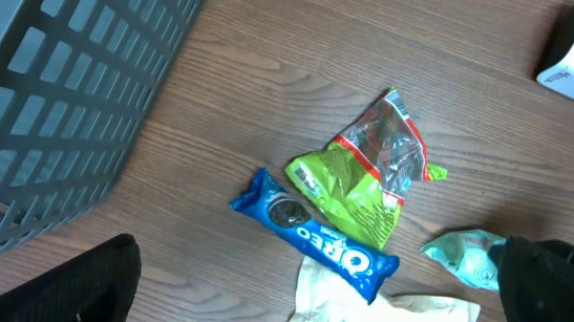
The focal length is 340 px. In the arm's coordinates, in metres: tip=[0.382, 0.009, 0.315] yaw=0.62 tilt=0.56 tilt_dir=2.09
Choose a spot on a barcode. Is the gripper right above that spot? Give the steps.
Barcode: pixel (392, 98)
Going straight down, the gripper lands at: (295, 189)
Error right in the image ≈ 0.110 m
Error up in the image ≈ 0.108 m
Image right, in the arm's axes = (cos(yaw), sin(yaw)) = (cos(0.62), sin(0.62)) = (0.814, 0.581)
Image up, in the arm's axes = (-sin(yaw), cos(yaw)) = (-0.581, 0.814)
Move = error right × image right + error up × image up = 0.110 × (0.814, 0.581) + 0.108 × (-0.581, 0.814) = (0.027, 0.152) m
New position = tip + move = (0.382, 0.009) + (0.027, 0.152) = (0.409, 0.161) m
Length of the move = √(0.027² + 0.152²) = 0.154 m
Lined up (within 0.02 m)? 0.154 ≥ 0.02, so no
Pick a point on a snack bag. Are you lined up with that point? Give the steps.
Snack bag: pixel (353, 176)
Going straight down, the gripper lands at: (295, 189)
Error right in the image ≈ 0.062 m
Error up in the image ≈ 0.017 m
Image right, in the arm's axes = (cos(yaw), sin(yaw)) = (cos(0.62), sin(0.62)) = (0.814, 0.581)
Image up, in the arm's axes = (-sin(yaw), cos(yaw)) = (-0.581, 0.814)
Move = error right × image right + error up × image up = 0.062 × (0.814, 0.581) + 0.017 × (-0.581, 0.814) = (0.041, 0.050) m
New position = tip + move = (0.382, 0.009) + (0.041, 0.050) = (0.423, 0.059) m
Length of the move = √(0.041² + 0.050²) = 0.065 m
Lined up (within 0.02 m)? 0.065 ≥ 0.02, so no
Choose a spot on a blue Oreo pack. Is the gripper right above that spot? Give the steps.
Blue Oreo pack: pixel (356, 260)
Going straight down, the gripper lands at: (295, 189)
Error right in the image ≈ 0.067 m
Error up in the image ≈ -0.073 m
Image right, in the arm's axes = (cos(yaw), sin(yaw)) = (cos(0.62), sin(0.62)) = (0.814, 0.581)
Image up, in the arm's axes = (-sin(yaw), cos(yaw)) = (-0.581, 0.814)
Move = error right × image right + error up × image up = 0.067 × (0.814, 0.581) + (-0.073) × (-0.581, 0.814) = (0.097, -0.020) m
New position = tip + move = (0.382, 0.009) + (0.097, -0.020) = (0.479, -0.011) m
Length of the move = √(0.097² + (-0.020)²) = 0.099 m
Lined up (within 0.02 m)? 0.099 ≥ 0.02, so no
